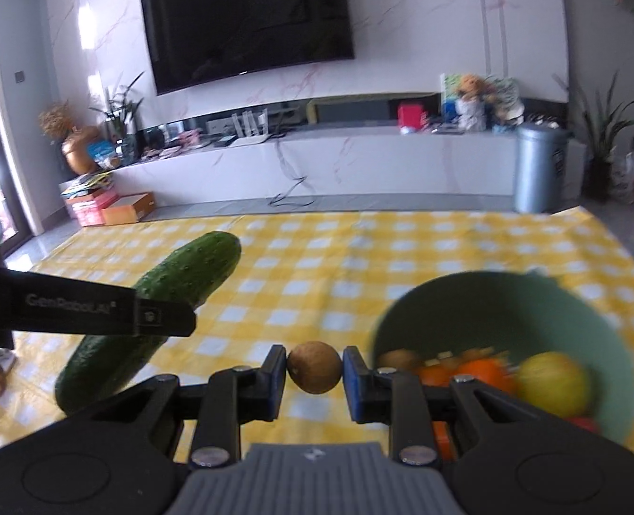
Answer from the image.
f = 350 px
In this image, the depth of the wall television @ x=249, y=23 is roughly 156.6 centimeters.
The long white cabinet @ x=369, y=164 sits 170.5 centimeters from the camera.
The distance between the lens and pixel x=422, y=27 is 149.6 centimeters.
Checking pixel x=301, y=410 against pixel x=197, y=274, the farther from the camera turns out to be pixel x=301, y=410.
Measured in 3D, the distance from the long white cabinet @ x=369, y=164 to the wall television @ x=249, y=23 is 101.1 centimeters.
